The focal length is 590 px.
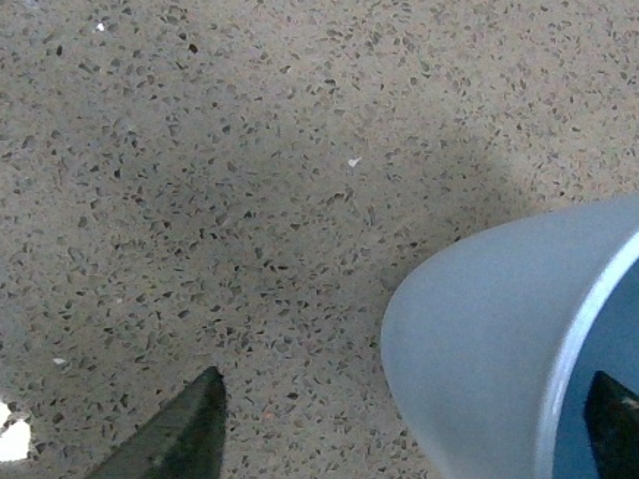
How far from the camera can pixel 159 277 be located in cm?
15.6

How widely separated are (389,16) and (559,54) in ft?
0.221

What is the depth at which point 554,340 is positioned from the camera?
77mm

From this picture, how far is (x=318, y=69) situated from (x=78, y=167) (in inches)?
2.94

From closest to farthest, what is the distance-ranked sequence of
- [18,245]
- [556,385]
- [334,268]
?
[556,385] → [18,245] → [334,268]

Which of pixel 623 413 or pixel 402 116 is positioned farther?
pixel 402 116

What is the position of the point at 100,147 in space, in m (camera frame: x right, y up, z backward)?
(-0.057, 0.024, -0.157)

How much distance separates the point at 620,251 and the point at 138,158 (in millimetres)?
124

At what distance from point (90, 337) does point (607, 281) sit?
122 millimetres

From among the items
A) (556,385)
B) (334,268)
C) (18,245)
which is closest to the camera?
(556,385)

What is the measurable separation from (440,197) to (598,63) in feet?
0.292

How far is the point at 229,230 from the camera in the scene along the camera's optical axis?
164mm

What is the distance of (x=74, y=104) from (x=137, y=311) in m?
0.056

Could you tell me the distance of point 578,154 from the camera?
0.680 feet

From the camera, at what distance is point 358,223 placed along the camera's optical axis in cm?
17.6

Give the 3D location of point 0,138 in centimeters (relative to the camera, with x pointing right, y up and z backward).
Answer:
(-7.9, 2.5, -15.0)

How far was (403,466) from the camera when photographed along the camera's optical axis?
6.63 inches

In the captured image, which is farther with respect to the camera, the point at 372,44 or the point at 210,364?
the point at 372,44

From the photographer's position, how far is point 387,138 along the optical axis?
0.184 meters

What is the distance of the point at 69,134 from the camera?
6.12 inches

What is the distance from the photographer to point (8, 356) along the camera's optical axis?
0.468ft

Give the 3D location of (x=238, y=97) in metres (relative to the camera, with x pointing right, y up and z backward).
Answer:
(-0.023, 0.040, -0.171)

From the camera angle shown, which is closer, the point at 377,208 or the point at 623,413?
the point at 623,413
